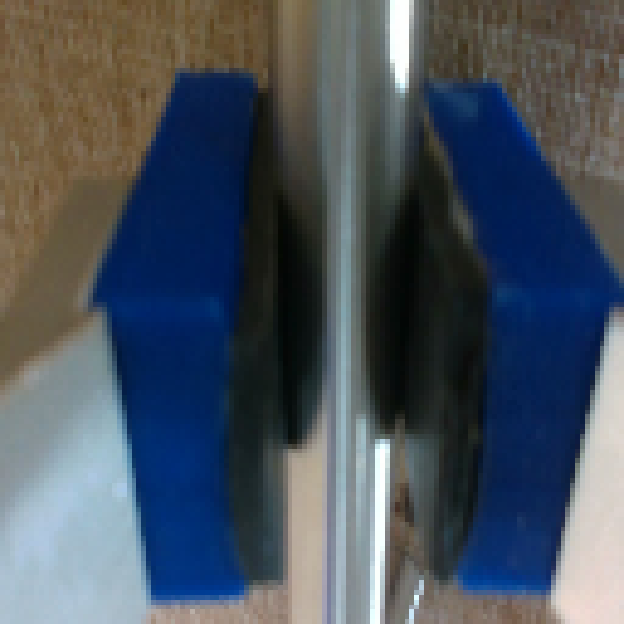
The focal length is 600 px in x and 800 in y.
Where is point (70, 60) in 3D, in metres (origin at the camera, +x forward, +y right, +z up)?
(0.188, -0.075, 0.058)

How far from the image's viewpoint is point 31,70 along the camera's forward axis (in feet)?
0.565

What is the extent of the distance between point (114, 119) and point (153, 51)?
26 mm

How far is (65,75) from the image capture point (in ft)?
0.613

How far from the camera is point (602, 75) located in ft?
0.720

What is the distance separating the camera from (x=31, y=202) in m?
0.177

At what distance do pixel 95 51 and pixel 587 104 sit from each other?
0.575 feet

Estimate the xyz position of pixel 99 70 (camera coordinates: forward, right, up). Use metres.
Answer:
(0.201, -0.070, 0.059)

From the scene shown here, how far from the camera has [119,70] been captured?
0.689ft

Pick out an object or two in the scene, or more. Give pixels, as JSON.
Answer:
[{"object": "handle", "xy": [348, 148]}]

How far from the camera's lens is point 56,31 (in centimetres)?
18.1

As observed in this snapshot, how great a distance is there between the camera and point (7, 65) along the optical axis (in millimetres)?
163

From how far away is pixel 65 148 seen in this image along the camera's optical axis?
0.620ft
